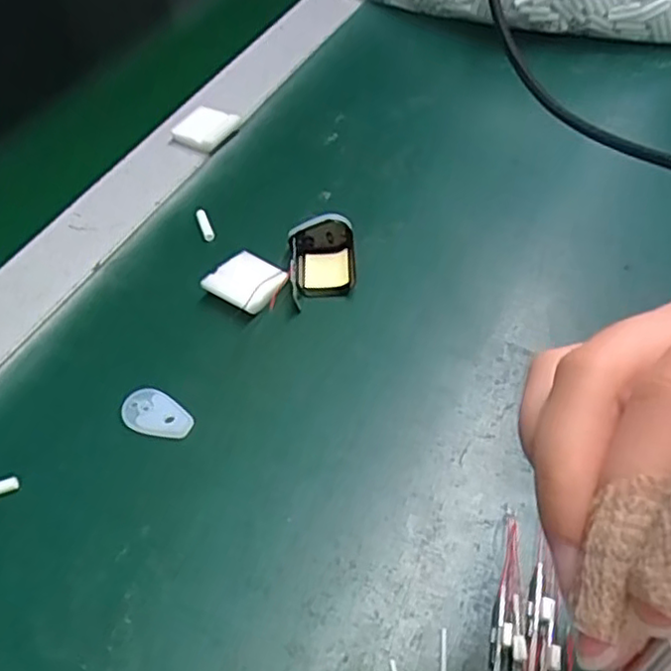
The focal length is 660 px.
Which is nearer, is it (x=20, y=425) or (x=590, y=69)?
(x=20, y=425)

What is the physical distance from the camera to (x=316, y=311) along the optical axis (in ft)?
1.173

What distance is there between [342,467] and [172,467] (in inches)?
3.10

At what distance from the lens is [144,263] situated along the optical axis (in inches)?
14.87

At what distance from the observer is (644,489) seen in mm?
109

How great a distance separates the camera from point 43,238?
39.4 centimetres

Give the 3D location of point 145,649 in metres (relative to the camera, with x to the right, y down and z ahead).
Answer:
(-0.074, 0.123, 0.259)

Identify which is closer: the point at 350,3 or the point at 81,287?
the point at 81,287

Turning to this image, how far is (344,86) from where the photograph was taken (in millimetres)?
484

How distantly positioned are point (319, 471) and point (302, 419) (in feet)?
0.094

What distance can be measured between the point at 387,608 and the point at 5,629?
152 mm

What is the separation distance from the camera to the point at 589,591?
108mm

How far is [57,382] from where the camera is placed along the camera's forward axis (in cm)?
32.9

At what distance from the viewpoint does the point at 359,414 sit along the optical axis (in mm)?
321

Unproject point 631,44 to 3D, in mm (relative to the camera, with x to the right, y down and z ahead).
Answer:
(232, -228, 519)

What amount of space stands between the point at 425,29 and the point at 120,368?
1.230ft

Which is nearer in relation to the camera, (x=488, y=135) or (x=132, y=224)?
(x=132, y=224)

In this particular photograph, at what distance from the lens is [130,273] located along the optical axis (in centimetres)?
37.3

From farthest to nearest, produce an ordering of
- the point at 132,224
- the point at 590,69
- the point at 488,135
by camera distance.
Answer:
the point at 590,69
the point at 488,135
the point at 132,224

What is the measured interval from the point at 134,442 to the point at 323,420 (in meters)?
0.089

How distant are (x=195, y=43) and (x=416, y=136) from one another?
1449mm

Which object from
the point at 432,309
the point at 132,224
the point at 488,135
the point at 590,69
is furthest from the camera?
the point at 590,69

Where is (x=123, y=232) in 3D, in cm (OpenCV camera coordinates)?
(-12.6, -6.1, 39.3)
